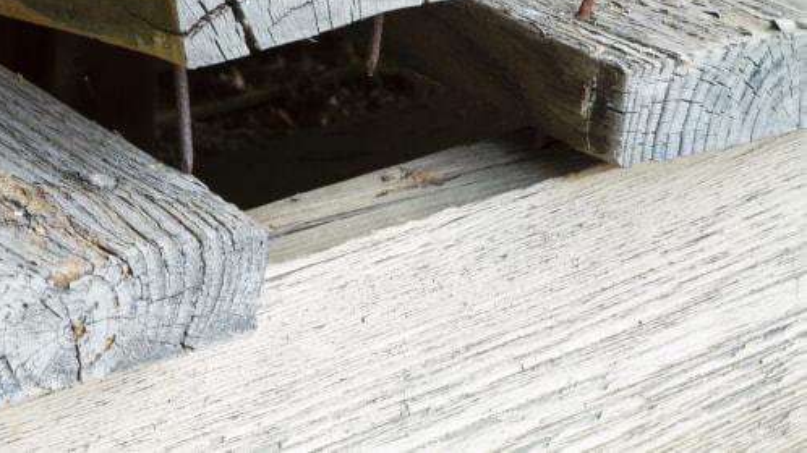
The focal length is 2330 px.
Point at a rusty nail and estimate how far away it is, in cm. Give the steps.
Location: (183, 118)
Edge pixels: (179, 65), (188, 173)
Span in the image = √((188 − 179)² + (173 − 65)²) = 108 px
Real span ≈ 3.7 cm
Depth = focal length × real span / span in the image = 2330 × 3.7 / 108 = 79.8 cm
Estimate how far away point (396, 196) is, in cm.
85.7
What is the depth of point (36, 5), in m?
0.786
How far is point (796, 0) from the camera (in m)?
0.869
